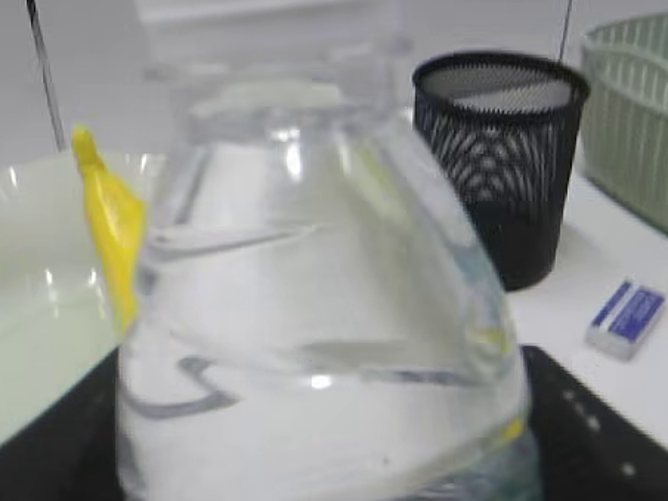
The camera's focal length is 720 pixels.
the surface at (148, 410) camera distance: 10 centimeters
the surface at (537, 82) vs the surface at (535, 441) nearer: The surface at (535, 441)
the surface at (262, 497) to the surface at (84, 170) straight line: 29 centimeters
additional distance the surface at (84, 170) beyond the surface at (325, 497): 26 centimeters
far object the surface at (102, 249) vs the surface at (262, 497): The surface at (102, 249)
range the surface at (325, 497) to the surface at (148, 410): 3 centimeters
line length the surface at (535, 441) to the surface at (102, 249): 27 centimeters
